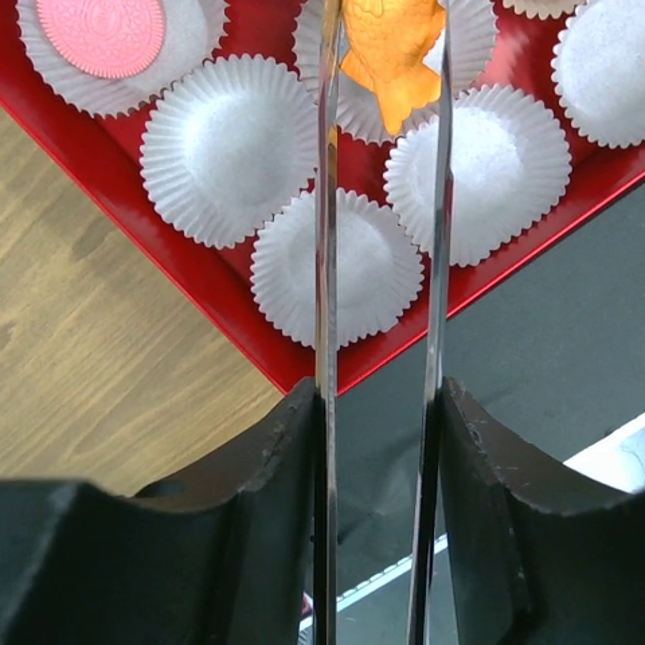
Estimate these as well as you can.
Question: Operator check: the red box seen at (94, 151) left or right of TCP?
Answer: I'm going with left.

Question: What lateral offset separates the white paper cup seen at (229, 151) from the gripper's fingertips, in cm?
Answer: Just about 6.7 centimeters left.

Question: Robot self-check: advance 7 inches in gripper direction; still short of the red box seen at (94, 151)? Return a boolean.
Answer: False

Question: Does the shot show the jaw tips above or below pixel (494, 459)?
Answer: The jaw tips appear above pixel (494, 459) in the shot.

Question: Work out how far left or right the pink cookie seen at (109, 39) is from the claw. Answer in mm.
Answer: Looks like 109 millimeters left.

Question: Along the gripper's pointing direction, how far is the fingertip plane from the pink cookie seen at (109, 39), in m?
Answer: Estimated 0.142 meters.

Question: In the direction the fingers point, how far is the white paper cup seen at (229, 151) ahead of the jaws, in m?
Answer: Approximately 0.127 meters.

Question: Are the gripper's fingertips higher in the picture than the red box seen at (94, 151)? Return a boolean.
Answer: False.

